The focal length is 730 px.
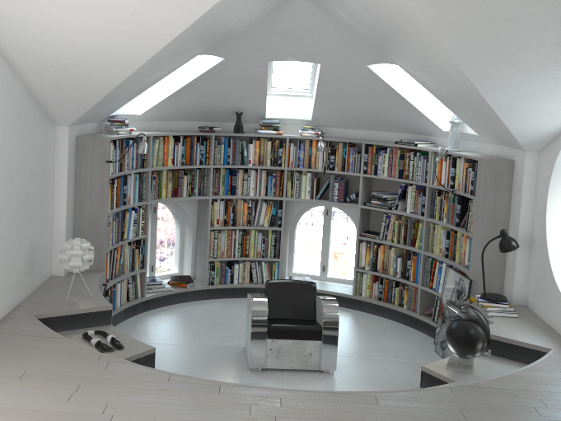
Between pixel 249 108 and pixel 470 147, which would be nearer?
pixel 470 147

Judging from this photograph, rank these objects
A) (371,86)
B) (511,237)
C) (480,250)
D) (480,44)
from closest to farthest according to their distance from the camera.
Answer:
(480,44) → (511,237) → (480,250) → (371,86)

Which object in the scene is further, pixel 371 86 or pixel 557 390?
pixel 371 86

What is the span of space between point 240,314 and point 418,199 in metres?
2.42

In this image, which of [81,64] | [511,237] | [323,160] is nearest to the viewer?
[81,64]

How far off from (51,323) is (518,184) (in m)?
4.48

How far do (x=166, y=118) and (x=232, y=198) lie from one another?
1.36 meters

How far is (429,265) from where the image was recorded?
27.3 ft

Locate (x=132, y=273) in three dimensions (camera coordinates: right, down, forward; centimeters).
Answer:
(-165, 70, 809)

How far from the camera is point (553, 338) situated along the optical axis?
6.32 m

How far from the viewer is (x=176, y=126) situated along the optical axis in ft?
28.8

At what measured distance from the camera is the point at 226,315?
8.52 metres

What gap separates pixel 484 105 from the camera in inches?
239

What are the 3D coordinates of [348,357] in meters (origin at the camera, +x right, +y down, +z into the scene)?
(0.66, 1.46, 7.47)

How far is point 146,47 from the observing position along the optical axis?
5.15 meters

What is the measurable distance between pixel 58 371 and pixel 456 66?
3502mm

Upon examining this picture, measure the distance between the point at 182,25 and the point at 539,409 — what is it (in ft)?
11.2

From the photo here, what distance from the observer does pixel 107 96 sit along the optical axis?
623 centimetres

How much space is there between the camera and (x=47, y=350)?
523cm

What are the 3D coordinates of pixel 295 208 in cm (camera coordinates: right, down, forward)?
(19, -4, 944)

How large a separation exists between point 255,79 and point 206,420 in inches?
187

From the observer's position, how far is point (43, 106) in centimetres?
639
